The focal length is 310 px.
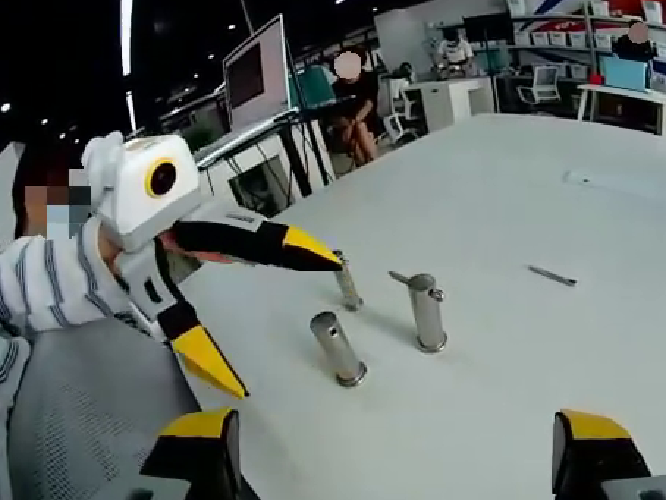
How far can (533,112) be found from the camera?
358.0 cm

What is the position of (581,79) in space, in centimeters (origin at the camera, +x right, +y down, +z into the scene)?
(364.4, -281.9, 311.7)

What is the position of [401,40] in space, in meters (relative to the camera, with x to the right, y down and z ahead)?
(1.117, -4.086, 4.913)

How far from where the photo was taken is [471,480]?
0.132 metres

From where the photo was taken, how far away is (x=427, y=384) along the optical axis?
0.203 metres

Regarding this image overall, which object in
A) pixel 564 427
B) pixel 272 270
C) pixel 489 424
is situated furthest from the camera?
pixel 272 270

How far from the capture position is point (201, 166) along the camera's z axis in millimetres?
547

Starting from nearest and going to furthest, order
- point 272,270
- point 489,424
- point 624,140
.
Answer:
point 489,424 < point 272,270 < point 624,140

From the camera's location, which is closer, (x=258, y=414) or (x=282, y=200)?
(x=258, y=414)

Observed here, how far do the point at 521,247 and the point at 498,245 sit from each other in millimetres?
27

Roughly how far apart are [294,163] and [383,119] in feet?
5.827

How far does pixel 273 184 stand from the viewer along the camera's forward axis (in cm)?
246.4

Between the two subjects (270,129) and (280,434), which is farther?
(270,129)

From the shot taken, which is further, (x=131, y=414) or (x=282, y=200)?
(x=282, y=200)

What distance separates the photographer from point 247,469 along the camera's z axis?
184 millimetres

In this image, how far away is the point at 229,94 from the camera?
833 mm

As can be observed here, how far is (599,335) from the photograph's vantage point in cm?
17.2

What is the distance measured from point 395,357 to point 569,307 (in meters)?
0.160

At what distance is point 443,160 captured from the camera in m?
0.602

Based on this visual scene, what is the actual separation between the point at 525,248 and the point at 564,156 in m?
0.373

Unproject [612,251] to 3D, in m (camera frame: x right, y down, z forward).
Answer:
(0.299, -0.007, 0.237)

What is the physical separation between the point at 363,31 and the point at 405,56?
1.074 m

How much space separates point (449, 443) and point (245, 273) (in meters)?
0.357
